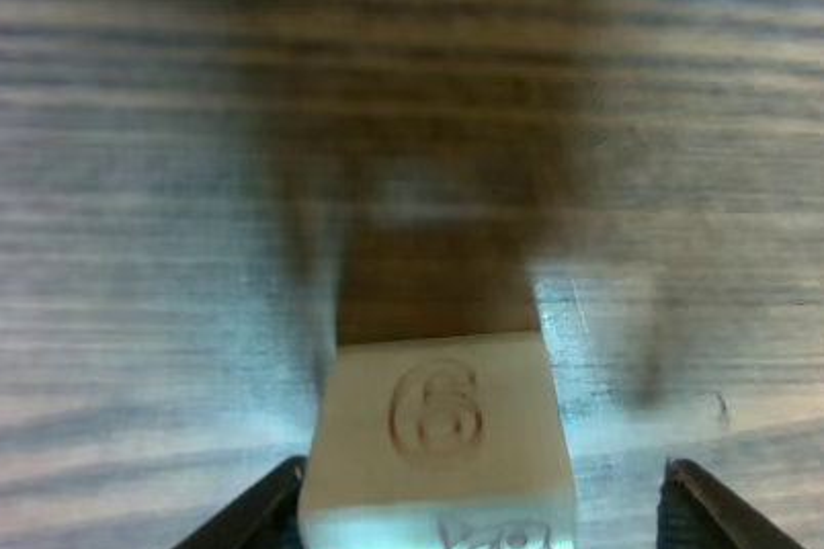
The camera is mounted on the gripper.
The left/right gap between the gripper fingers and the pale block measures 0.5 centimetres to the left.
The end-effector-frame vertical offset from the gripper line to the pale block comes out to 1.5 centimetres up.
